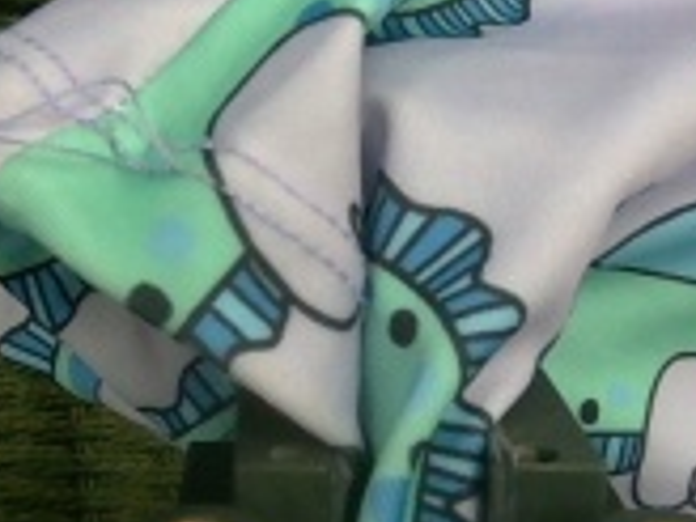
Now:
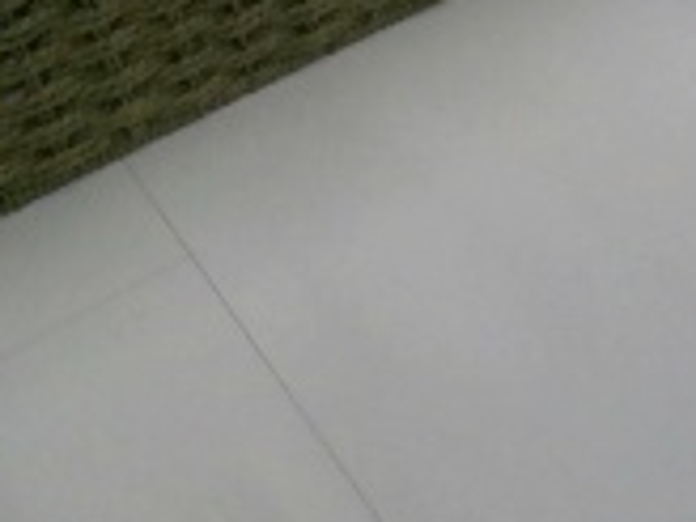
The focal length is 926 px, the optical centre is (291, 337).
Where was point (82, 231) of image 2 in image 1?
out of view
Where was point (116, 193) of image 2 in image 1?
out of view
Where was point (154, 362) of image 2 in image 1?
out of view
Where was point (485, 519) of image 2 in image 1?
out of view
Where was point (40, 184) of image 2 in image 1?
out of view
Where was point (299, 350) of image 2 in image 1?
out of view
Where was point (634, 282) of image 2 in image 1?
out of view
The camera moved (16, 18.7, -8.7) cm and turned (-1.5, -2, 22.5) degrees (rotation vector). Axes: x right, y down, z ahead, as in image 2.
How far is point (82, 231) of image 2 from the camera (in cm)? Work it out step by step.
In image 1: out of view, so can't triangulate
Depth by eye ~ 29.5 cm
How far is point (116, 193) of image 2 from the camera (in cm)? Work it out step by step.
In image 1: out of view, so can't triangulate
Depth by eye ~ 30.2 cm
